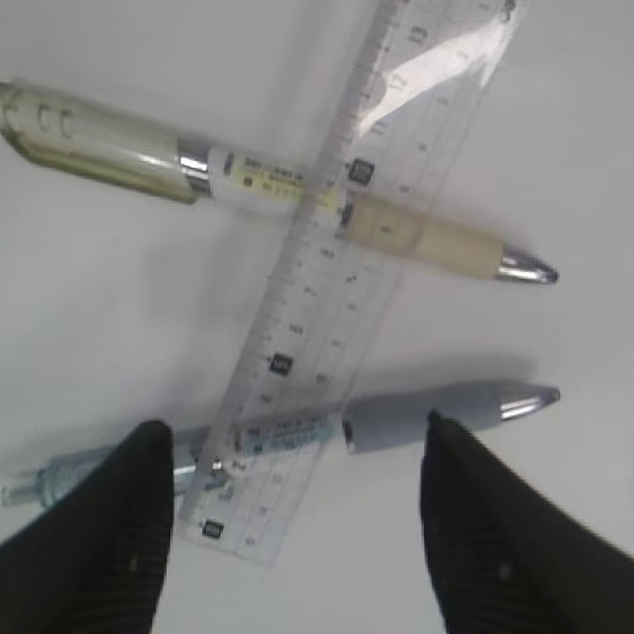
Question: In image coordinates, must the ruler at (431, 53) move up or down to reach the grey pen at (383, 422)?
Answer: Down

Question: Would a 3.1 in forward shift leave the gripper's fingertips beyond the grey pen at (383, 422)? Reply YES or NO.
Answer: YES

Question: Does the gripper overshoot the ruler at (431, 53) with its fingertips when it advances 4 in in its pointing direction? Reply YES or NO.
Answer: YES

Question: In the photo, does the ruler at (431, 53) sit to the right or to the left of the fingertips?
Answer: Right

